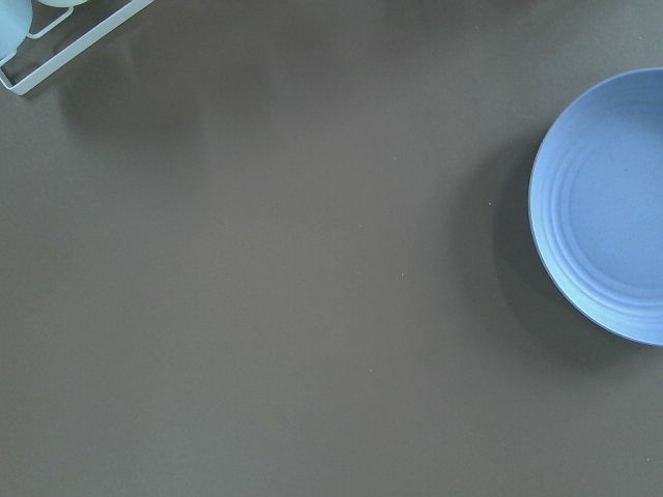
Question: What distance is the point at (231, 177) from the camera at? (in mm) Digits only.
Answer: 411

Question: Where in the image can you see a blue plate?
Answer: (610, 207)

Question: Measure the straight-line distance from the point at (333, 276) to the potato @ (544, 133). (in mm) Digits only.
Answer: not visible

